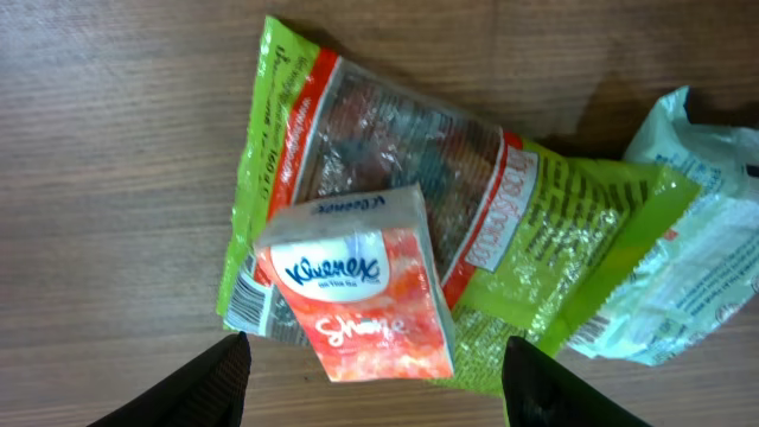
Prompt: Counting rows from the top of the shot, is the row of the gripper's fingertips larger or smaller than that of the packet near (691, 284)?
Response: larger

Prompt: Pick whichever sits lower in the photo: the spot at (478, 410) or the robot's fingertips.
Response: the spot at (478, 410)

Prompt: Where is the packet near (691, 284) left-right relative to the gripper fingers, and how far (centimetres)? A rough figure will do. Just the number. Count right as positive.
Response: +13

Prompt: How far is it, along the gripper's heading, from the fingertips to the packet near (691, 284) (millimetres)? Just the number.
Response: 56

